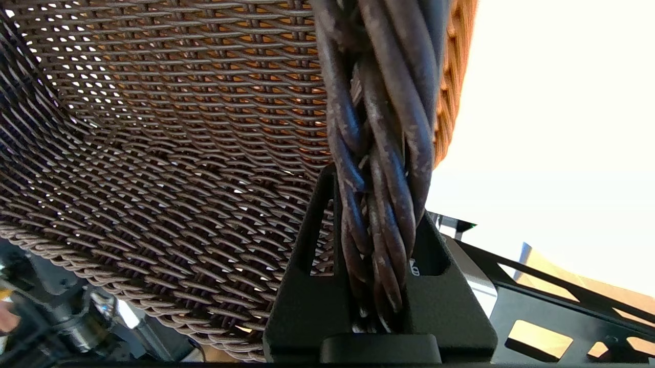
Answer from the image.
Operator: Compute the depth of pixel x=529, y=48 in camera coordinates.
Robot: 0.255 metres
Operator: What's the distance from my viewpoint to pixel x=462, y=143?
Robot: 0.316 metres
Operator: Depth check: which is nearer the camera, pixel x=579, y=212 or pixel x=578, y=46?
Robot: Pixel x=578, y=46
